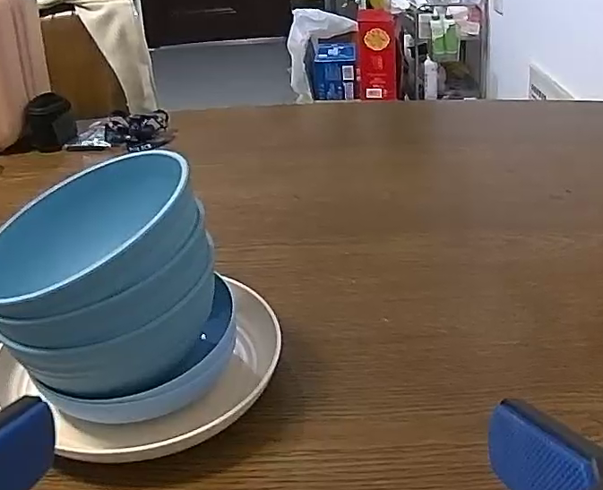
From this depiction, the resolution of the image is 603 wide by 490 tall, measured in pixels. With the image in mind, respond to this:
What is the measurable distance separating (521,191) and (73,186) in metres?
0.461

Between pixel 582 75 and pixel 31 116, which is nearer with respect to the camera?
pixel 31 116

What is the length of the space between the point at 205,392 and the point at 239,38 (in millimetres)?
5108

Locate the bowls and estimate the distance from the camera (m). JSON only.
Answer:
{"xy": [94, 281], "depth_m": 0.326}

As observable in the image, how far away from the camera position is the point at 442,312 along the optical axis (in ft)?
1.650

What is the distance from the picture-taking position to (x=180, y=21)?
5.172m

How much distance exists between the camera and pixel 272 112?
3.153 ft

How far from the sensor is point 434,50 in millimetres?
2235

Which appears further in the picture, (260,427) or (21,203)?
(21,203)

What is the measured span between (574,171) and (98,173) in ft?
1.777

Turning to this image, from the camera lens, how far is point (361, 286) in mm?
543

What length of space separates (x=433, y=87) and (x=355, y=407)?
84.86 inches

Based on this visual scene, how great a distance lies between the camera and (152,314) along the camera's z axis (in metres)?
0.354

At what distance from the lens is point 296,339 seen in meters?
0.484

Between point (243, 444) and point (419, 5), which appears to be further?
point (419, 5)

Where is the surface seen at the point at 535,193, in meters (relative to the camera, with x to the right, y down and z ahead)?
(0.250, -0.055, 0.681)

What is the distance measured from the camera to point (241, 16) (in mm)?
5169

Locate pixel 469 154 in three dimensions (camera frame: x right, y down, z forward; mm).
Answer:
(204, -109, 785)
